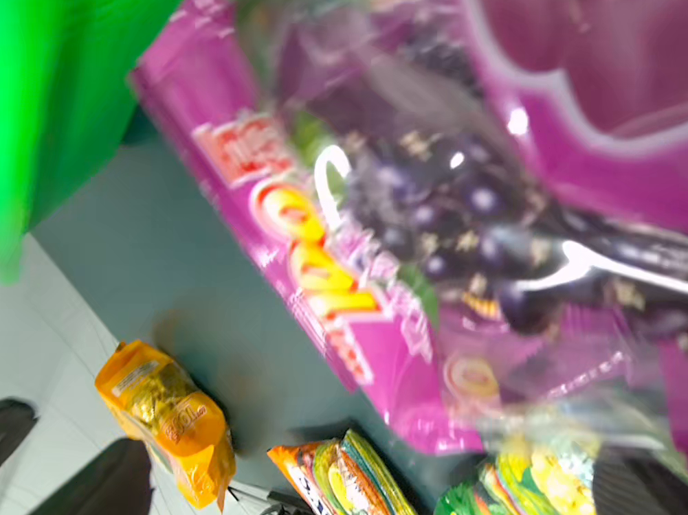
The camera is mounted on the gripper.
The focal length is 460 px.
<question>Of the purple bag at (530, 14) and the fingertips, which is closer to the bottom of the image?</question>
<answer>The fingertips.</answer>
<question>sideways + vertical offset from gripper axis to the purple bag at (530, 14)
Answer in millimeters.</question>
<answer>27 millimeters right, 81 millimeters up.</answer>
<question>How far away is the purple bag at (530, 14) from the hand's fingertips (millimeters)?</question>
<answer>86 millimeters.</answer>
